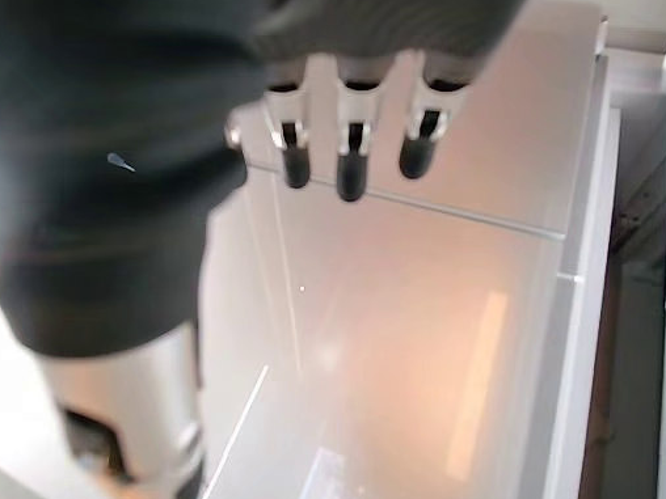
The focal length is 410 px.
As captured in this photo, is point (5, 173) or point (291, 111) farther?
point (291, 111)

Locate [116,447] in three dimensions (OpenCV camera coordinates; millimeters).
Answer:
(-40, 37, 71)

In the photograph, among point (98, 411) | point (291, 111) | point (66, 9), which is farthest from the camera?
point (291, 111)

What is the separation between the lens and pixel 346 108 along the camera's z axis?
162 millimetres

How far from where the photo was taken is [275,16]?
6.3 centimetres

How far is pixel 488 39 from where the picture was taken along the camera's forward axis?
8.8 centimetres

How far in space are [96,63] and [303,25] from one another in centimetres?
3.7

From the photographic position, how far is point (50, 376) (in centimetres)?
6.4

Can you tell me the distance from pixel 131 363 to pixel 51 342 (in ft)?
0.04

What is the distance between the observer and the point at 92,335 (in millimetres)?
59

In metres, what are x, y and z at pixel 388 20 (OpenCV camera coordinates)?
(0.009, -0.039, 0.075)

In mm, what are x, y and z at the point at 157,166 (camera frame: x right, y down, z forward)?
(-24, -11, 55)

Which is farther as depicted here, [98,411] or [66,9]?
[98,411]

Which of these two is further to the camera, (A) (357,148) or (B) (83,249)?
(A) (357,148)

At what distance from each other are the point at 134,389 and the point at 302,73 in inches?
4.37

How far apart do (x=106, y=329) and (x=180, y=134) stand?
0.103ft

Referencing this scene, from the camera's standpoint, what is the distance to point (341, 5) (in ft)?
0.23

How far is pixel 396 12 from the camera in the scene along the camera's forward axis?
0.07 meters

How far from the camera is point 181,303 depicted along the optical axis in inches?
2.66

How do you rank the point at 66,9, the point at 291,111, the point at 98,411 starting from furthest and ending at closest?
the point at 291,111 > the point at 98,411 > the point at 66,9

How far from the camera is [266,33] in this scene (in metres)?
0.07
